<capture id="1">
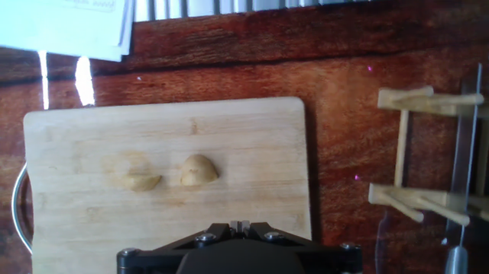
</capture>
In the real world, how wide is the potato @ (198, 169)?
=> 3.9 centimetres
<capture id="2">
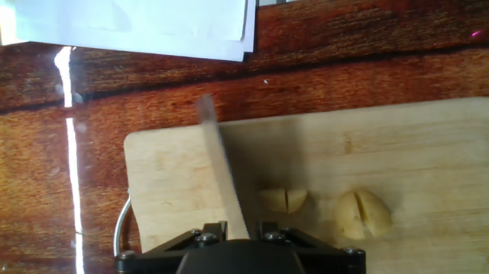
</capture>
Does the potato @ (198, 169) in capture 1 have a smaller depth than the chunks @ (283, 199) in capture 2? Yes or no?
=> No
